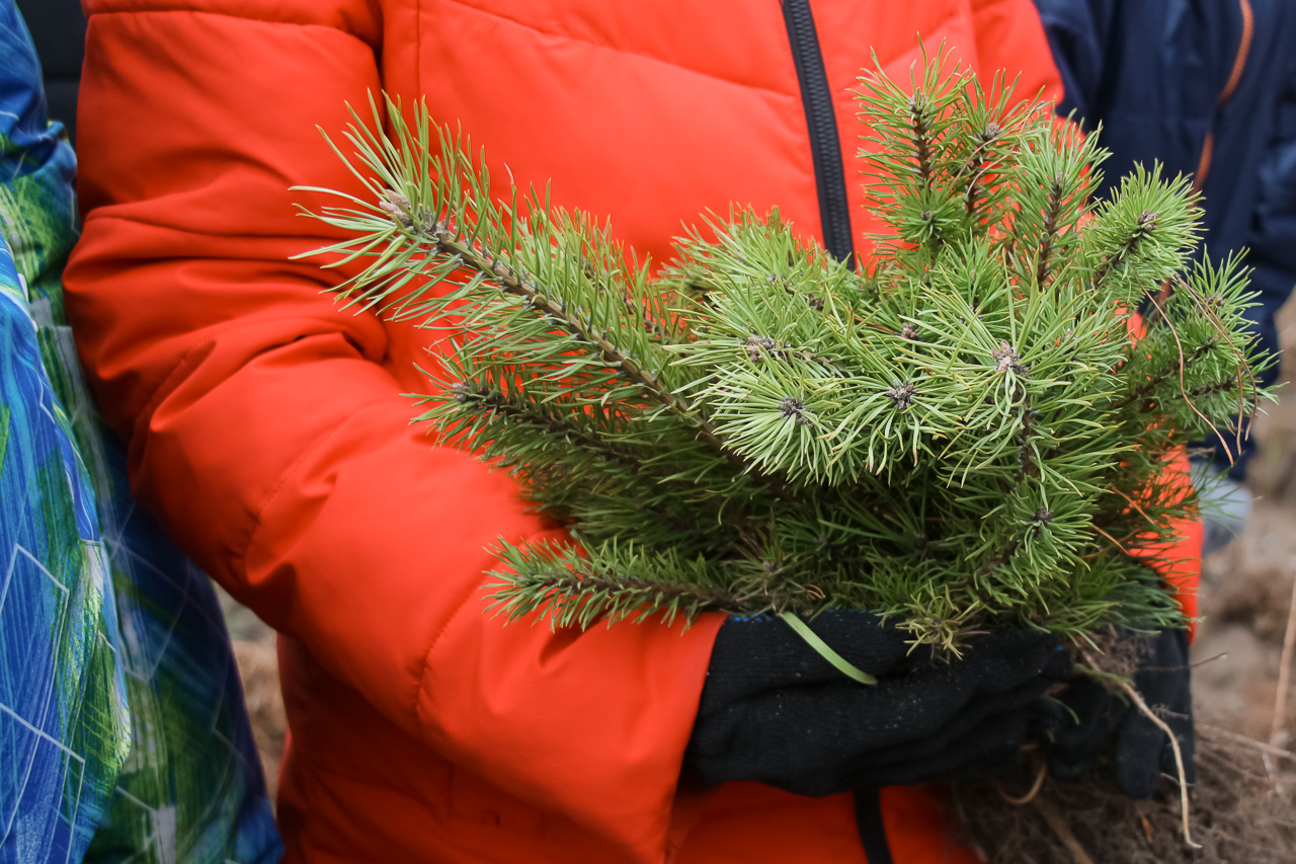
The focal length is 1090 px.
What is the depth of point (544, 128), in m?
0.615
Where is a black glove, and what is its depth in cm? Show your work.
Location: (864, 721)
Edges: (698, 716), (1068, 675)
Apparent span = √((1068 - 698)² + (716 - 675)²) = 372 px
Real span ≈ 17.0 cm
Distance from the camera = focal length · real span / apparent span = 1090 · 17.0 / 372 = 49.8 cm
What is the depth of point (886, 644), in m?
0.467
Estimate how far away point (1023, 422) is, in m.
0.351
